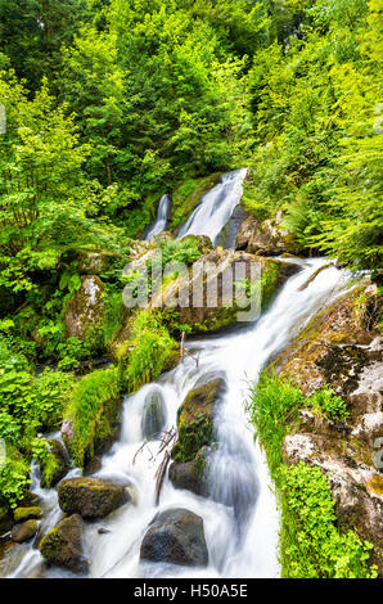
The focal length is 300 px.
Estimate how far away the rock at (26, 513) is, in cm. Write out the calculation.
Opposite edges: (13, 516), (42, 510)
Real span ≈ 36.1 cm
Apparent span = √((42 − 13)² + (516 − 510)²) = 30 px
Depth = focal length × real span / apparent span = 300 × 36.1 / 30 = 361.0 cm
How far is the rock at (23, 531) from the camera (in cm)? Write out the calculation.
Opposite edges: (11, 537), (39, 525)
Real span ≈ 35.7 cm
Apparent span = √((39 − 11)² + (537 − 525)²) = 30 px
Depth = focal length × real span / apparent span = 300 × 35.7 / 30 = 357.0 cm
